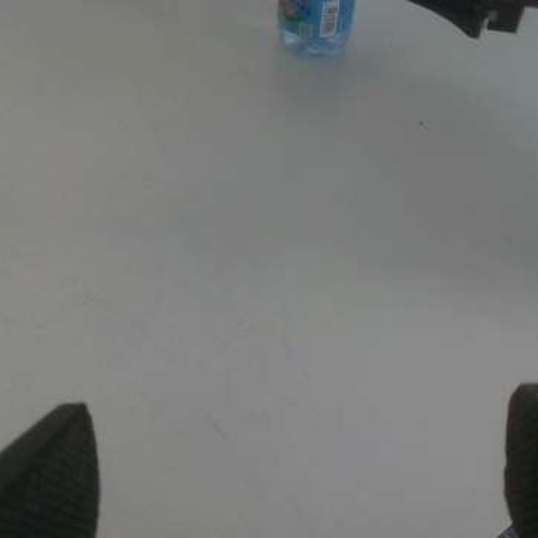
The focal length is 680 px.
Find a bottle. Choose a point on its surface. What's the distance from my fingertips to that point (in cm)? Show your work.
Where the fingertips would meet: pixel (313, 435), depth ≈ 11.9 cm
Bottle: pixel (310, 35), depth ≈ 54.4 cm
Ahead = object depth - fingertip depth = 54.4 - 11.9 = 42.5 cm
Right of the fingertips ≈ 1.0 cm
Down from the fingertips ≈ -21.9 cm
Distance = √(ahead² + right² + down²) = √(42.5² + 1.0² + (-21.9)²) = 47.8 cm
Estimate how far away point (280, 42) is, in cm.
58.4
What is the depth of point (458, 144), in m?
0.524
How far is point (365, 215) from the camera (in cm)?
48.0
